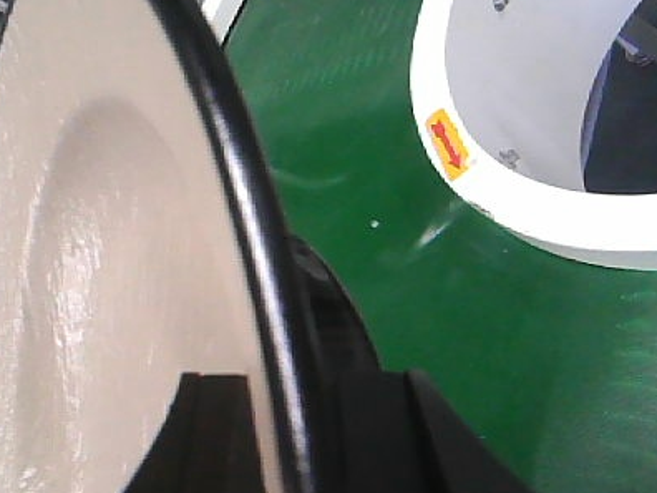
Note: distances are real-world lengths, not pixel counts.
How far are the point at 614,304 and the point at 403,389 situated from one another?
0.50 meters

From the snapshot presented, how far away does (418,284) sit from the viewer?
2.352 ft

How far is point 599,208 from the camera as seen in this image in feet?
1.73

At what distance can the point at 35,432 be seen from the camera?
0.23 meters

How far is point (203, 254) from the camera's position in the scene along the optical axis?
0.15 m

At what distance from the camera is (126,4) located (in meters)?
0.13

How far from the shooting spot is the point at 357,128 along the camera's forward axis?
906mm

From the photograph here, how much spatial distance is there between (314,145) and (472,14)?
0.837 feet

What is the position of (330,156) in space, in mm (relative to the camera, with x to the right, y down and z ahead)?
(3, -101, 919)

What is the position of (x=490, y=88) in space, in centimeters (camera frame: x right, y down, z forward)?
(14.6, -14.3, 74.4)

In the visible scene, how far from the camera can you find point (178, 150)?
0.14m

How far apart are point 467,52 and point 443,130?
116 mm

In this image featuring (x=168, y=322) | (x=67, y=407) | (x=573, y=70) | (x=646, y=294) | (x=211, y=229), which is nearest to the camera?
(x=211, y=229)

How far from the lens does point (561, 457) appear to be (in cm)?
54.3

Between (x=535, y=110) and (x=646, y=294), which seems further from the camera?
(x=535, y=110)

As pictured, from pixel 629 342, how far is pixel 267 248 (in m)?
0.49

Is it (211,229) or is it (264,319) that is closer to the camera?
(264,319)
